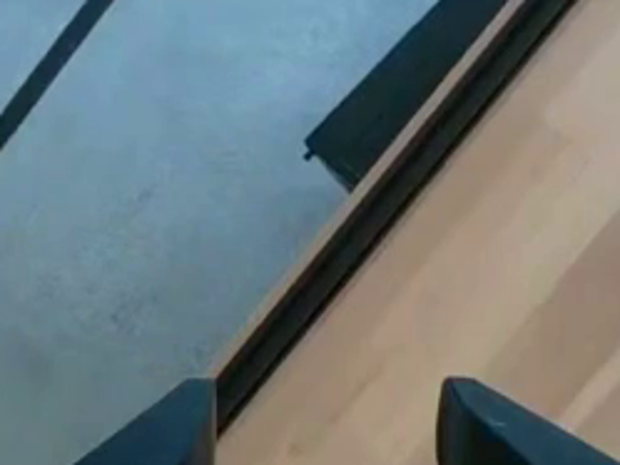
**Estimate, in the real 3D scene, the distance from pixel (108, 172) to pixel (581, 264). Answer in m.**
1.26 meters

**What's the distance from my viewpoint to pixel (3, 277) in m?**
1.59 meters

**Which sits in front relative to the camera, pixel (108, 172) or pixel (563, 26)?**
pixel (563, 26)

